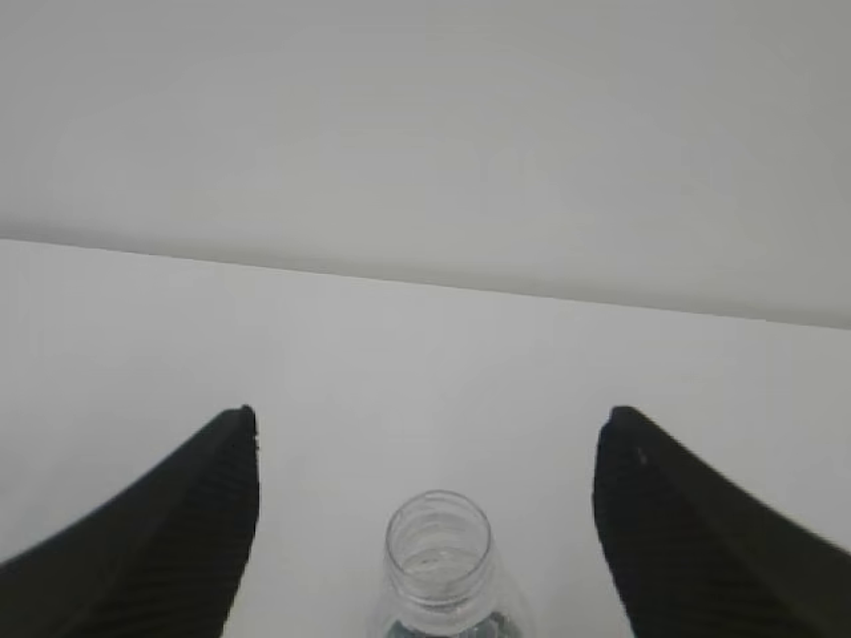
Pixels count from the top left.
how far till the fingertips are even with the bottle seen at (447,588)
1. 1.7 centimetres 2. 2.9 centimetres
2.
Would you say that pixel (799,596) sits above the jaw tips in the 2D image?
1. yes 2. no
2.
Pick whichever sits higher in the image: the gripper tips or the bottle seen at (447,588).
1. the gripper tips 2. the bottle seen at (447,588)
1.
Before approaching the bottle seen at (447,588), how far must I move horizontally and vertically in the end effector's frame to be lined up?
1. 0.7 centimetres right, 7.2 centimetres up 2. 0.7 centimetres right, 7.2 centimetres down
2.
